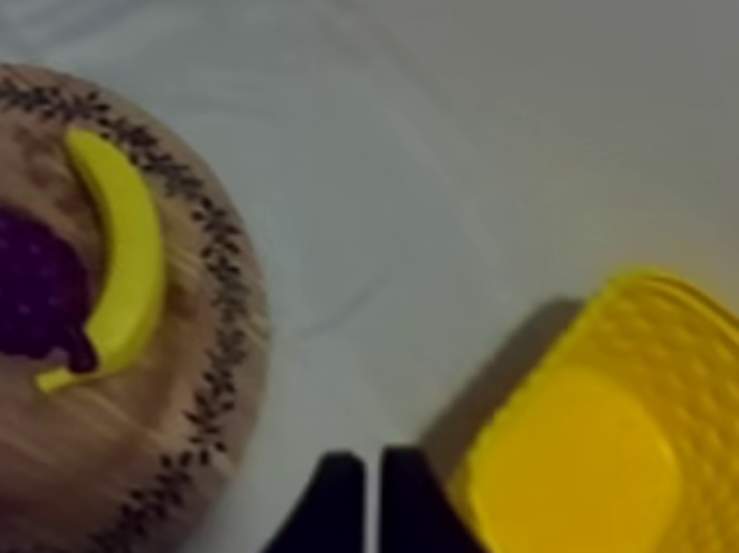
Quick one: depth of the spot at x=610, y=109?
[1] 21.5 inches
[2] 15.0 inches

1

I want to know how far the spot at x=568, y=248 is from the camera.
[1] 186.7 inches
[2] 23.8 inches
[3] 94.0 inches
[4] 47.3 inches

2

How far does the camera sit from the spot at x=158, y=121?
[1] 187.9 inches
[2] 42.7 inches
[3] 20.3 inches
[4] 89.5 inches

3

